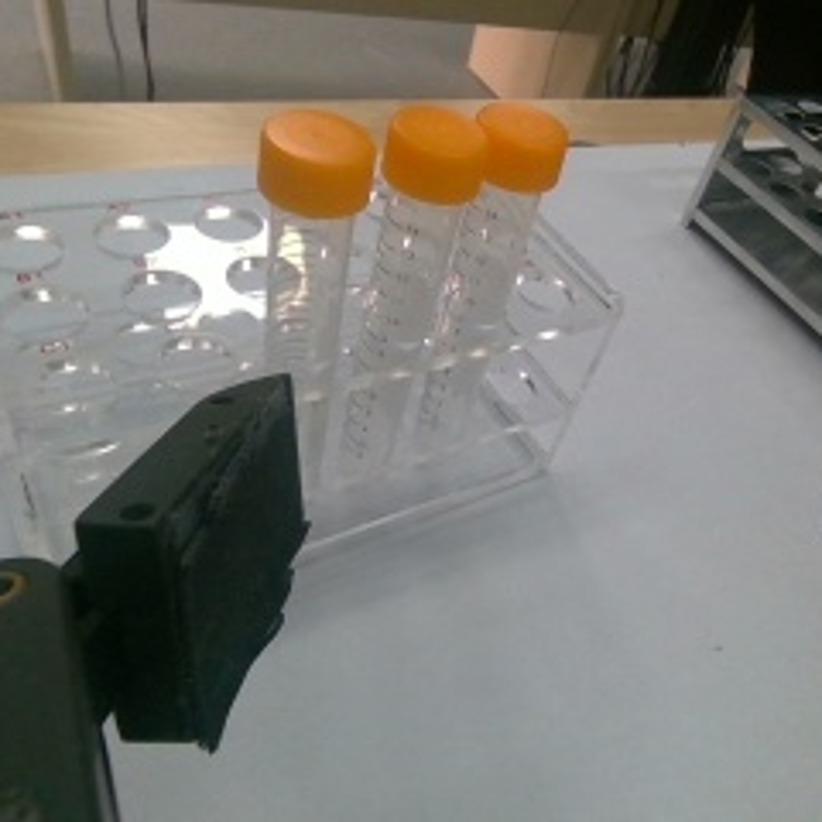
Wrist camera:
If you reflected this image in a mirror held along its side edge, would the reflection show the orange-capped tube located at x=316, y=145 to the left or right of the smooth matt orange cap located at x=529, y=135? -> right
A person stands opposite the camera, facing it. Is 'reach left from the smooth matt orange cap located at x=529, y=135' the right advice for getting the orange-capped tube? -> no
